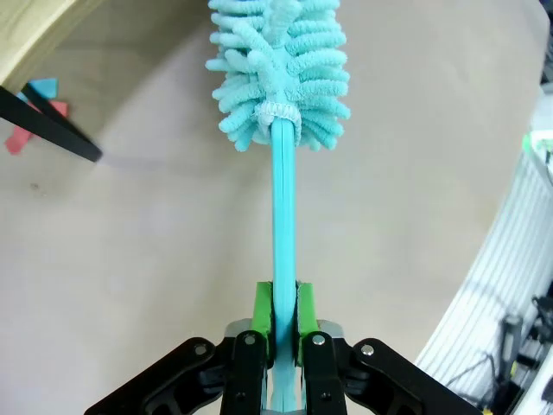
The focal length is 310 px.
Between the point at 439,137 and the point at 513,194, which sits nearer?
the point at 439,137

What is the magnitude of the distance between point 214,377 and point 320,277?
0.198 meters

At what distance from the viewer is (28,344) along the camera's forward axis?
213 millimetres

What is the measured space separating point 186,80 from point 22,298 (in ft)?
0.834

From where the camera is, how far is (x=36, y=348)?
0.215 meters

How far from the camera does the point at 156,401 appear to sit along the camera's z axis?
0.077 m

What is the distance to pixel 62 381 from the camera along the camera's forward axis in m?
0.222

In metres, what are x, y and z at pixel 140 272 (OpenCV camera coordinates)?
(-0.119, 0.051, 0.244)

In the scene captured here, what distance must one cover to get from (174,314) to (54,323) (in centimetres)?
12.0

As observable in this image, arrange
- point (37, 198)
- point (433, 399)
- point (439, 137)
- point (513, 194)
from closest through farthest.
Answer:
point (433, 399)
point (37, 198)
point (439, 137)
point (513, 194)

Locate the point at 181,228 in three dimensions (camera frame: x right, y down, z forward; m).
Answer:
(-0.083, 0.013, 0.253)

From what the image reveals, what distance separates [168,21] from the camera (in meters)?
0.244

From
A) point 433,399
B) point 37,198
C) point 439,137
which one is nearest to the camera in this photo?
point 433,399

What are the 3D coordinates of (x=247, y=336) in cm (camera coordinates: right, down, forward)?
(-1.2, 4.4, 10.6)

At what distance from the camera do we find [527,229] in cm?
56.4

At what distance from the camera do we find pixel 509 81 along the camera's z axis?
360mm

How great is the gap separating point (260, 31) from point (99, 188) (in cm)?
19.1

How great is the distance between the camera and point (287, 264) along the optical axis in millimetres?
124

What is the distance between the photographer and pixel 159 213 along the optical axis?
24.8 centimetres

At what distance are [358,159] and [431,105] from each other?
123 mm

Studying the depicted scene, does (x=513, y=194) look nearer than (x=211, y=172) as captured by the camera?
No

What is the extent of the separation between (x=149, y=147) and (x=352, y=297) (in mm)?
234
